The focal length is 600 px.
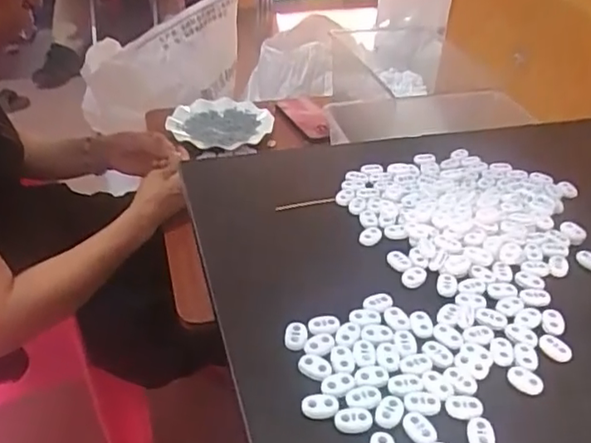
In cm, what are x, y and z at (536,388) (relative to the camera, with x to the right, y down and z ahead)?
(15.4, 10.7, 38.3)

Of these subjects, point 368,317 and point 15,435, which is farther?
point 15,435

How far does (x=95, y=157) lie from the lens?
95.5 cm

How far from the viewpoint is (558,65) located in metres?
0.96

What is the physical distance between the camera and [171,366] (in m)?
0.96

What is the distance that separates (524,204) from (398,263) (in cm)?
14.6

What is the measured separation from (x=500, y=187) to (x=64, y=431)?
79.5 centimetres

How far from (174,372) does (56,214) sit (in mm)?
387

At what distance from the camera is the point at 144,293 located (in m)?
0.93

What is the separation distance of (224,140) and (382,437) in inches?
30.06

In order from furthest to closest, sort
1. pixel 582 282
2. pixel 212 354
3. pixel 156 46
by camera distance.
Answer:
1. pixel 156 46
2. pixel 212 354
3. pixel 582 282

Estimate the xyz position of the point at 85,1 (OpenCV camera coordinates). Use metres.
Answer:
(-0.900, -0.946, 2.570)

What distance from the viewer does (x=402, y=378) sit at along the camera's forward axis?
1.251ft

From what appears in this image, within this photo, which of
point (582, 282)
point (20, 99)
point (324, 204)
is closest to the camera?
point (582, 282)

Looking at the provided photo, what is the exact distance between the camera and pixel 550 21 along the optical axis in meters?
0.91

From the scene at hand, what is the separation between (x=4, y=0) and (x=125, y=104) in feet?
2.57

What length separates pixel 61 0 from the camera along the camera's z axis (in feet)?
8.50

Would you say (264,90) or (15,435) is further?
(264,90)

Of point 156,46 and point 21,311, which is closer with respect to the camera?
point 21,311

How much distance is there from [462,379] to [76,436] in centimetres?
79.1

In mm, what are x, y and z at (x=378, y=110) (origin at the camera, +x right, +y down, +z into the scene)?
(127, -171, 921)

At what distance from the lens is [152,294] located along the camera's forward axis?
93.1cm

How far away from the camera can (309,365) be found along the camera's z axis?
38.7 centimetres
